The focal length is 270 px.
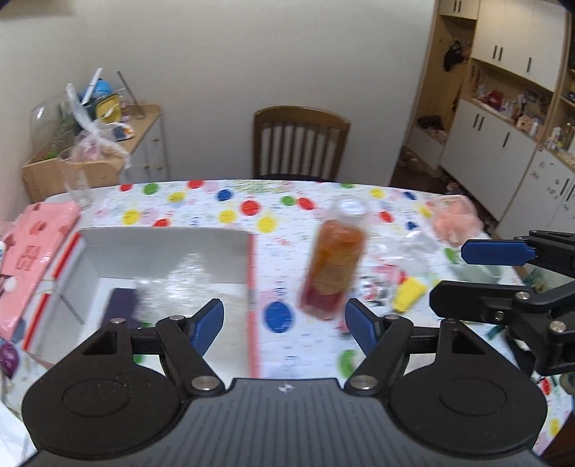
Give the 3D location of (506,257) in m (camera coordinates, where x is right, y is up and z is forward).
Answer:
(0.143, -0.012, 0.130)

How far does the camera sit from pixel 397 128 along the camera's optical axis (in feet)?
4.199

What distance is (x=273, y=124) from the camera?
3.781ft

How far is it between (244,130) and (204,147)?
20.4cm

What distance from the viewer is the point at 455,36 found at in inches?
75.38

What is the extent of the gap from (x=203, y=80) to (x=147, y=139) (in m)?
0.373

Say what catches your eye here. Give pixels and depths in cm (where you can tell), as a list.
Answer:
- chair (300, 144): 124.7 cm
- box (162, 237): 34.3 cm
- pink mesh puff (455, 223)
- purple sponge (120, 309): 31.4 cm
- orange bottle (334, 262): 30.6 cm
- pink bag (32, 252)

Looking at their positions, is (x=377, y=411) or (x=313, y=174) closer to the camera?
(x=377, y=411)

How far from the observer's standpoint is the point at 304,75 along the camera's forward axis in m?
1.033

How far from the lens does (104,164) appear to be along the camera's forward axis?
21.72 inches

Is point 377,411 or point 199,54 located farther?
point 199,54

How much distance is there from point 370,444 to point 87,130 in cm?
87.8

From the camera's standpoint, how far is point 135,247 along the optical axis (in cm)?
34.7

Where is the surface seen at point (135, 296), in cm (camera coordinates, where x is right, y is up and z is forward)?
(-20.9, -8.1, 32.8)

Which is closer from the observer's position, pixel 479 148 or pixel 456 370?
pixel 456 370

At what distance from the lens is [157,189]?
581 mm

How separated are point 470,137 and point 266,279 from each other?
2.488 m

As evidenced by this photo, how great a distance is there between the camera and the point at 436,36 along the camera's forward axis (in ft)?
6.450
